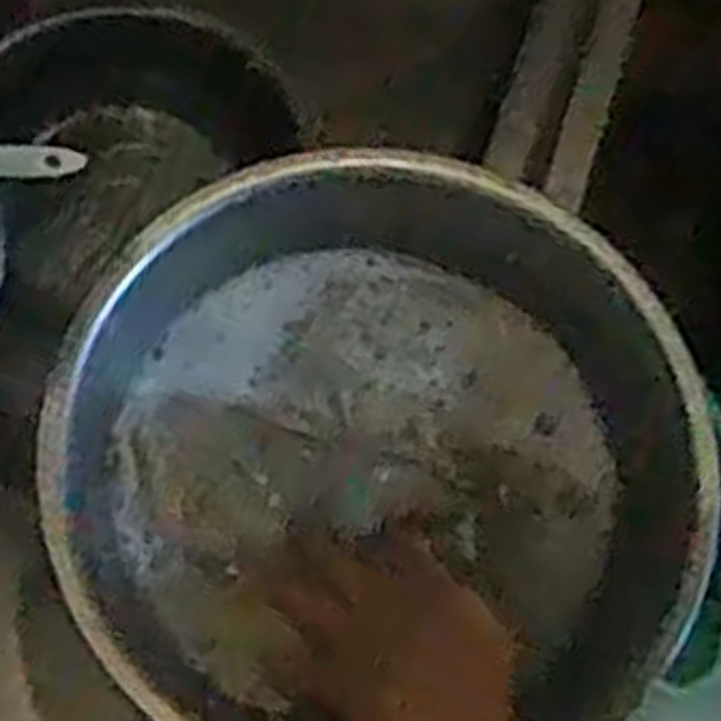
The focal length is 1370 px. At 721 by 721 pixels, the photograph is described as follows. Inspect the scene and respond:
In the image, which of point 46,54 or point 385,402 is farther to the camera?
point 46,54

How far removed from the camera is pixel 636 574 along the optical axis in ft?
2.552

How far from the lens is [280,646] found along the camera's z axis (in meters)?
0.739

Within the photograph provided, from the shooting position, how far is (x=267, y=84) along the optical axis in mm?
1032

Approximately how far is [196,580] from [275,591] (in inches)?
1.71

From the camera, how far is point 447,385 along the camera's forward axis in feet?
2.585

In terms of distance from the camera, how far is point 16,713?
3.138ft

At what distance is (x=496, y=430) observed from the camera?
2.559ft

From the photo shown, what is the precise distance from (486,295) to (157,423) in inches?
8.02

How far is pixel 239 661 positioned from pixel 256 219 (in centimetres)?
25.9

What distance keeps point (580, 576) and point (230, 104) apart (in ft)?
1.537

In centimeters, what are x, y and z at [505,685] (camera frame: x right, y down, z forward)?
(7.7, 17.4, 75.2)

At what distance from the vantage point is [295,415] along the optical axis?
2.545ft

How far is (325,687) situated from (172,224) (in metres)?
0.261

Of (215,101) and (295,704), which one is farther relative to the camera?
(215,101)

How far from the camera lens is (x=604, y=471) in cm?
77.4

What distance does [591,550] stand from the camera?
76.9cm

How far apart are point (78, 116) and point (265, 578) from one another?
43.6 cm

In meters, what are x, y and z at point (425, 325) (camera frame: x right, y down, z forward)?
(0.037, -0.021, 0.795)

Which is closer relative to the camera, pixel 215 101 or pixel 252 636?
pixel 252 636

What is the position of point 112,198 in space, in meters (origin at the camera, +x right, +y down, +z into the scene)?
(-0.186, -0.122, 1.015)
